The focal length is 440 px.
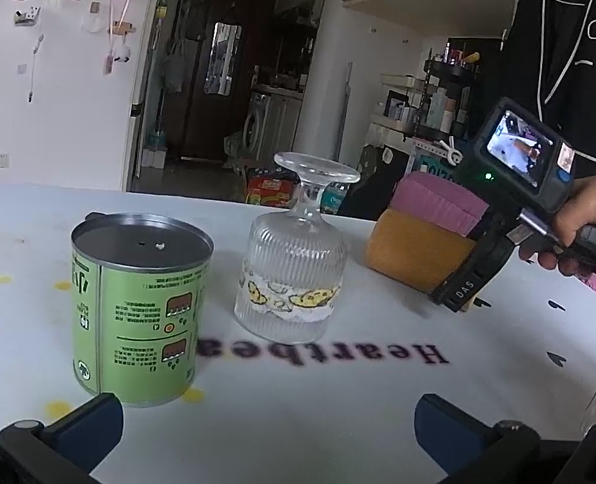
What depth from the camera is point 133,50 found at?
2085mm

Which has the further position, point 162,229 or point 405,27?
point 405,27

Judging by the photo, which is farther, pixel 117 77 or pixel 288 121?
pixel 288 121

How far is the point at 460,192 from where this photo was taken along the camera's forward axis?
3.714 feet

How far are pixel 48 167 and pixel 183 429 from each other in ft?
7.90

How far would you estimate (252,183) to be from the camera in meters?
2.68

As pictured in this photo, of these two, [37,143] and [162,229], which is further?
[37,143]

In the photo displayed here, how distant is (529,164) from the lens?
26.5 cm

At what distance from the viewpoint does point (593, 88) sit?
2.543 ft

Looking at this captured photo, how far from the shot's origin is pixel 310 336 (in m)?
0.31

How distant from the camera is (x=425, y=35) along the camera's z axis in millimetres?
2292

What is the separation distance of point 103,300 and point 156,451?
3.00 inches

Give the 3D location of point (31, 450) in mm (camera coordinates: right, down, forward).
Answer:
(-55, 42, 71)

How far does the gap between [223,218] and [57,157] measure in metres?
2.09

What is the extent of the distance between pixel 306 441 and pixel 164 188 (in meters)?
3.28

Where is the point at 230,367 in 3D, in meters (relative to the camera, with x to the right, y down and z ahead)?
(-0.042, 0.077, 0.263)

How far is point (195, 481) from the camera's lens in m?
0.17

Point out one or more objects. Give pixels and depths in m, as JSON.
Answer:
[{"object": "tumbler", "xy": [418, 252], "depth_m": 0.415}]
